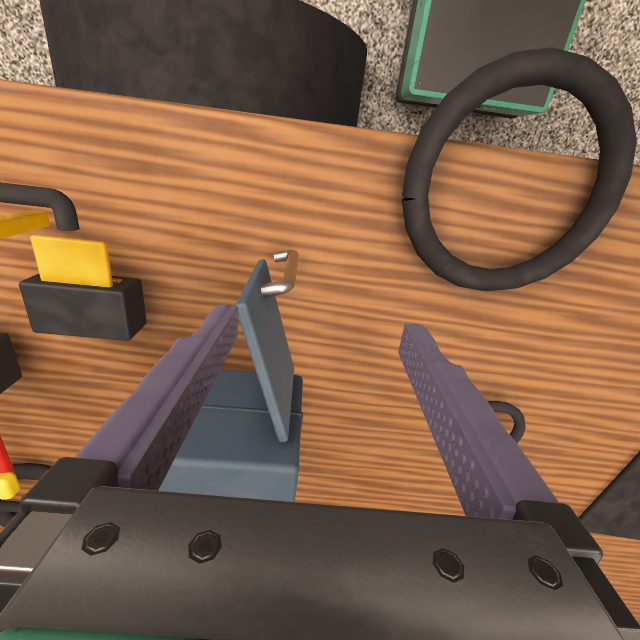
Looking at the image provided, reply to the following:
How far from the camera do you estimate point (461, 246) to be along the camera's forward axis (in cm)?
53.8

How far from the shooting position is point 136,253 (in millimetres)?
534

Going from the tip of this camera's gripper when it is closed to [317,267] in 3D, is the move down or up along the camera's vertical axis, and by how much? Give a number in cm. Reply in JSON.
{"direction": "up", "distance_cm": 9.0}

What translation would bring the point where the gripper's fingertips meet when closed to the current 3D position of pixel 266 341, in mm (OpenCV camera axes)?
(-59, 19, 202)

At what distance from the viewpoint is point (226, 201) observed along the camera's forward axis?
502 millimetres

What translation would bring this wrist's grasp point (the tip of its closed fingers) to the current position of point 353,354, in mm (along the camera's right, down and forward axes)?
(62, 59, 456)

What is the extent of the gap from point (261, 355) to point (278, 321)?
0.122 meters

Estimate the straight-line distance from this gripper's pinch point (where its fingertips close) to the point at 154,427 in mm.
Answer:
95

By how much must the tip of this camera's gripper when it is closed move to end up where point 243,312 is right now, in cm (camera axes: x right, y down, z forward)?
(-7.2, -1.2, 15.0)

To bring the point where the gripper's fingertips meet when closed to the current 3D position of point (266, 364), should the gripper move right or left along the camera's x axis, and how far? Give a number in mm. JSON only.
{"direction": "left", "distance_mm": 56}

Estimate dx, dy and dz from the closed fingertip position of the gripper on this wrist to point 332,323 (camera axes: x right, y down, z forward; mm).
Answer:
(22, 1, 427)

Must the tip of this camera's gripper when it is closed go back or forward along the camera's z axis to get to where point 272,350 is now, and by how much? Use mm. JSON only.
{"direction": "forward", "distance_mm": 224}

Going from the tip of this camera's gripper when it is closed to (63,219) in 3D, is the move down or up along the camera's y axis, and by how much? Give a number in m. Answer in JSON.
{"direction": "up", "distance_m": 0.108}

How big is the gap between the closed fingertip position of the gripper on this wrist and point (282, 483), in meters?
0.280

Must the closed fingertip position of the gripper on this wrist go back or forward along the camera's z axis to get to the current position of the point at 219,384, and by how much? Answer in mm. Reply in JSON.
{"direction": "forward", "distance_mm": 317}

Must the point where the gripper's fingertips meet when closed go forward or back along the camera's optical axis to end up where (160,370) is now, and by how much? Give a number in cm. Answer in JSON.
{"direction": "back", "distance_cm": 6.1}

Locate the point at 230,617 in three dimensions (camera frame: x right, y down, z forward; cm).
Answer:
(-1.1, 3.8, 4.3)

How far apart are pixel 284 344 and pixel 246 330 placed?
0.151 m

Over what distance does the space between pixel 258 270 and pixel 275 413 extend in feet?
0.546

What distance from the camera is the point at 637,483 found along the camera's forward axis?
778mm
